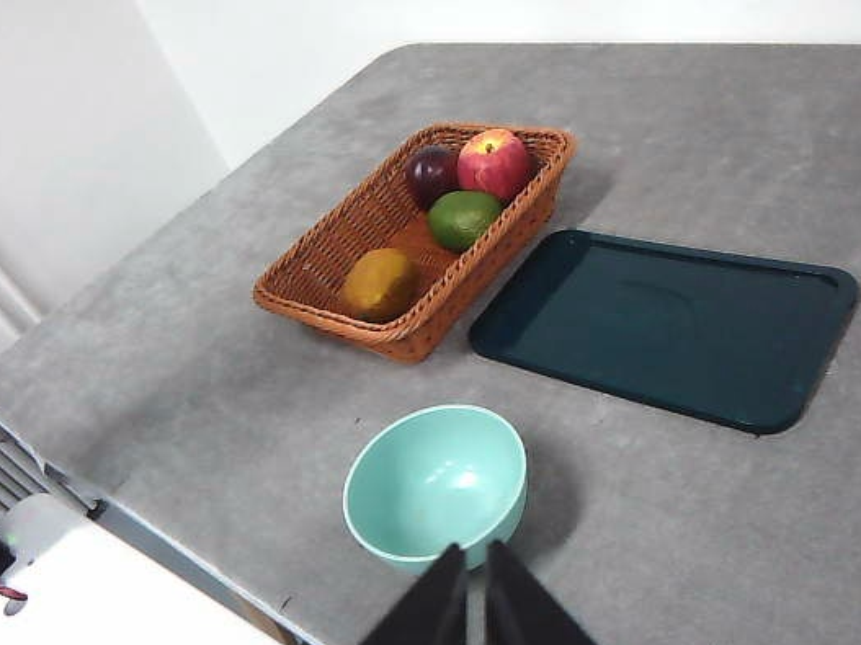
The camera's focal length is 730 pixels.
Q1. Camera-wise, the wicker basket or the bowl, which is closer?
[1] the bowl
[2] the wicker basket
A1. 1

Q2. Set the gripper width for the red apple at pixel (x=494, y=159): how wide is it?
[1] 6.7 centimetres
[2] 13.1 centimetres
A2. 1

Q3. Measure how far the dark tray at pixel (x=711, y=335) and the red apple at pixel (x=494, y=159) are from each other.
[1] 26.1 centimetres
[2] 12.6 centimetres
A3. 1

